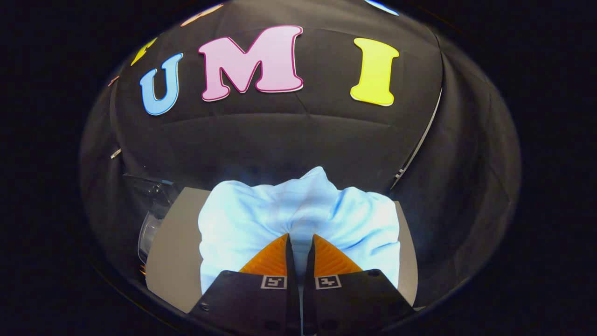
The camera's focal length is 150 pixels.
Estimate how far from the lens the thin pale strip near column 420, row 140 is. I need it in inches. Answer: It's about 18.8 inches away.
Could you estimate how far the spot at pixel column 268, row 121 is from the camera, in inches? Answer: It's 18.4 inches away.
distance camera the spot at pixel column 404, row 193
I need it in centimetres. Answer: The depth is 62.9 centimetres.
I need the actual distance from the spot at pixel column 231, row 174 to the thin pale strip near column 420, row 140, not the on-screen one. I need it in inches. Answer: Approximately 32.9 inches.
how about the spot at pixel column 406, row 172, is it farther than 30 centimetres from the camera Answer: Yes
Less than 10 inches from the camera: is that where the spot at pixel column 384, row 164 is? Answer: No
